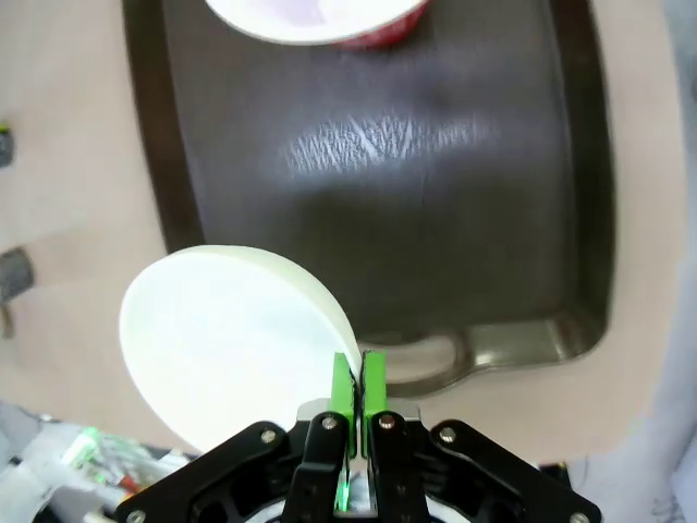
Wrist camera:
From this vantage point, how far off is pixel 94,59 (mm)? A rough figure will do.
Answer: 239 millimeters
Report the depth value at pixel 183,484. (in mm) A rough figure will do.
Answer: 79 millimeters
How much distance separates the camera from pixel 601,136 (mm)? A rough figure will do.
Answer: 182 millimeters
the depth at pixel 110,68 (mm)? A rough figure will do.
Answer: 240 millimeters
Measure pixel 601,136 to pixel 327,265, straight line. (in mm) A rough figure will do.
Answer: 189 millimeters
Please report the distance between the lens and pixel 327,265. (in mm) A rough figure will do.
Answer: 262 millimeters
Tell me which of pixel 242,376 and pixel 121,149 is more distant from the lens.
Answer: pixel 121,149
